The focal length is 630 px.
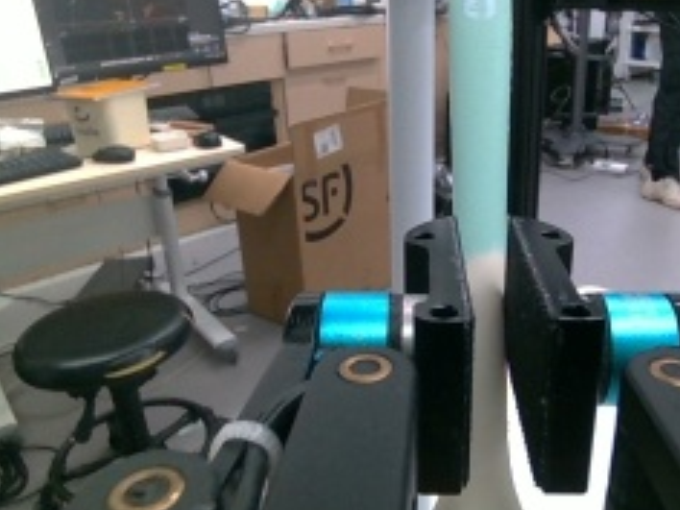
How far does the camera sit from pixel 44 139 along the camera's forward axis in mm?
1796

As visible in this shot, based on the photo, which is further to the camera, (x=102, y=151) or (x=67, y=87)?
(x=67, y=87)

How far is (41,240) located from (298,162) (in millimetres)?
774

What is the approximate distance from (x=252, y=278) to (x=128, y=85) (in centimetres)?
72.1

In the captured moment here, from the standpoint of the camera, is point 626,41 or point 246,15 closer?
point 246,15

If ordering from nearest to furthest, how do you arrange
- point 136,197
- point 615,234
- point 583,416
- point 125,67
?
1. point 583,416
2. point 125,67
3. point 136,197
4. point 615,234

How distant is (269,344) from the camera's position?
2.015 meters

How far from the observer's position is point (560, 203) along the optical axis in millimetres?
3081

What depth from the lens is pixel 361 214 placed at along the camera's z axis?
2.065m

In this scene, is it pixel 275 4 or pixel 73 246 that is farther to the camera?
pixel 275 4

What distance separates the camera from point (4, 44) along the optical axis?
1591 mm

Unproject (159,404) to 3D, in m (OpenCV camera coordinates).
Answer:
(-0.413, 0.350, 1.534)

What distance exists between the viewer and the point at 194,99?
2.848m

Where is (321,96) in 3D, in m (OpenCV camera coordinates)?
(-0.086, -0.813, 3.228)

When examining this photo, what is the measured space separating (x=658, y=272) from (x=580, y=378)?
8.400ft

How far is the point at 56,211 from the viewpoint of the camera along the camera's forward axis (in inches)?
77.49

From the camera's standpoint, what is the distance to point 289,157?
7.198 feet

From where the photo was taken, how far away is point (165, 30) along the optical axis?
6.438 ft

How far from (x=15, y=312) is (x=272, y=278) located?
940mm

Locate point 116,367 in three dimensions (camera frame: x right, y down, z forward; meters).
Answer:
(-0.388, 0.198, 1.166)

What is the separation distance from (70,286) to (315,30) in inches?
64.04

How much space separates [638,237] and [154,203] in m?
1.995

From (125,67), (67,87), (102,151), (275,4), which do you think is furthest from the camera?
(275,4)
